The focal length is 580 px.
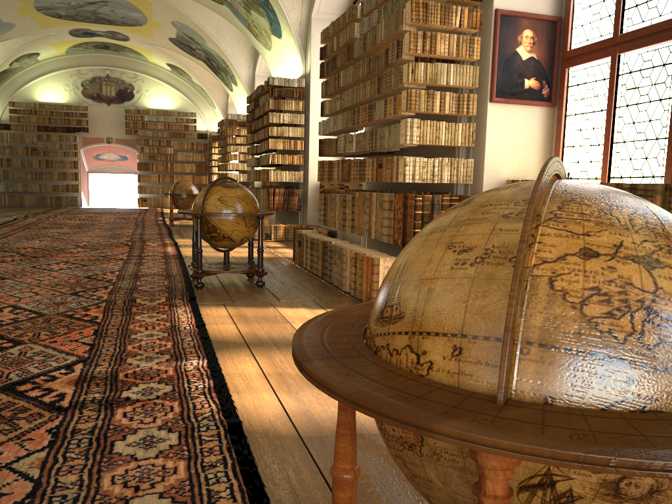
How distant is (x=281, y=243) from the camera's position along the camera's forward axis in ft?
44.3

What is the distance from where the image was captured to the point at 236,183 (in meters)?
7.67

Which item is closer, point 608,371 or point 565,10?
point 608,371

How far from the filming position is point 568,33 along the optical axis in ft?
21.2

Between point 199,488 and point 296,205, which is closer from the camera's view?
point 199,488

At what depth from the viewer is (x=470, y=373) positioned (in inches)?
43.8

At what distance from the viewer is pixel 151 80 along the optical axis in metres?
29.2

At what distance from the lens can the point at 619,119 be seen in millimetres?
5860

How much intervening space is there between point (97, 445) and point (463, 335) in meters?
2.45

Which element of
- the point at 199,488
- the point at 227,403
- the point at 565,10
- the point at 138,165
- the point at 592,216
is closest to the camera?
the point at 592,216

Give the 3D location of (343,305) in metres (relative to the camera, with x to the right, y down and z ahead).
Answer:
(0.09, 0.48, 6.66)

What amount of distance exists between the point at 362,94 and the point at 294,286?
8.82ft

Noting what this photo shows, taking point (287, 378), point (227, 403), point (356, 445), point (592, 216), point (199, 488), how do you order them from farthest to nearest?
point (287, 378) > point (227, 403) > point (199, 488) > point (356, 445) > point (592, 216)

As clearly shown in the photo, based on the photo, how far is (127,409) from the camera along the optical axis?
11.2 feet

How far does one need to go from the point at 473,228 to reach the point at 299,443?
2.15 meters

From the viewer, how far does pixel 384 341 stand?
4.30 ft

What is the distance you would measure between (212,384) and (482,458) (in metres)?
3.14

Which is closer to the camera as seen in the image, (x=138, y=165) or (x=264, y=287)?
(x=264, y=287)

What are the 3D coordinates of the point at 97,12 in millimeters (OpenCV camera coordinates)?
(-8853, -9309, 21593)

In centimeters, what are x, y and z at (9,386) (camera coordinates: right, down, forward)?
(-211, 79, 376)

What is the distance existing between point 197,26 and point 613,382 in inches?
829

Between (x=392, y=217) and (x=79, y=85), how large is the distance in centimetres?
2646

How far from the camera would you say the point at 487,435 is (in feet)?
2.99
